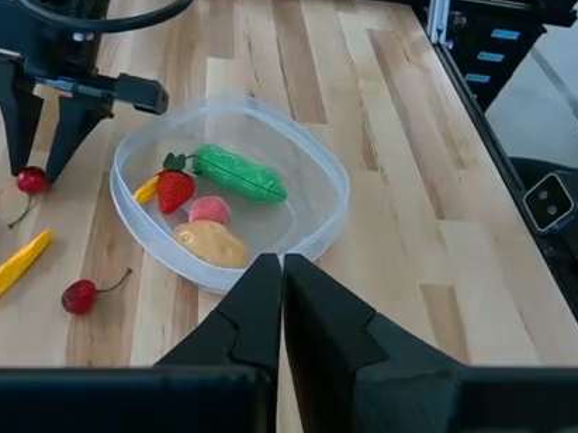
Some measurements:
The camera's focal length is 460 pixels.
In the image, does the yellow pepper seen at <13, 269> appear up or down from the green pepper seen at <245, 177>? Down.
Which direction, right or left, would a robot push the yellow pepper seen at <13, 269> to get it to the strawberry seen at <176, 186>? Right.
The strawberry seen at <176, 186> is the goal: which vertical direction on screen gets the yellow pepper seen at <13, 269> there? Up.
Which is it in the photo: is the yellow pepper seen at <13, 269> to the left or to the right of the green pepper seen at <245, 177>? Left.
